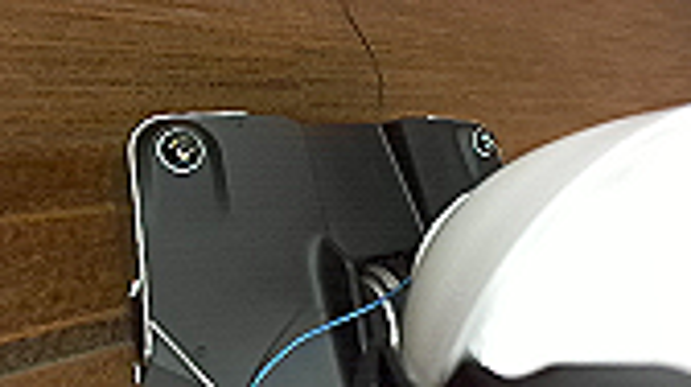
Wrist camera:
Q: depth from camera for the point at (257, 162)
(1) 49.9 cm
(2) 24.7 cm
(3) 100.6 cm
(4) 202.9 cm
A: 1
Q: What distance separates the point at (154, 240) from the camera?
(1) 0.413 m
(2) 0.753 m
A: 1
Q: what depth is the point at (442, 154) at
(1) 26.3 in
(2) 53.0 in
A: 1
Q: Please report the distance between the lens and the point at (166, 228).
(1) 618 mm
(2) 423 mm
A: 2
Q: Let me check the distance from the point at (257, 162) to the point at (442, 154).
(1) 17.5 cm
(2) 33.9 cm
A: 2
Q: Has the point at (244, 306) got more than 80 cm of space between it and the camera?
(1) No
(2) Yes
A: 1
